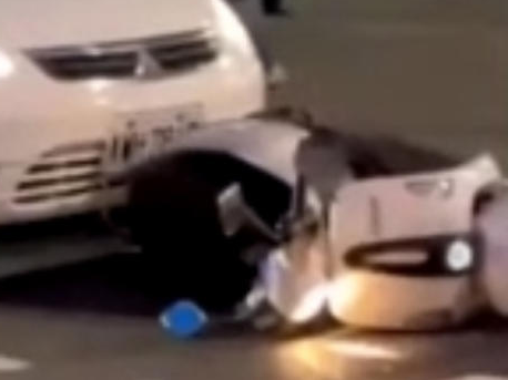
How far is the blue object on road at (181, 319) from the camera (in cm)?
873.4
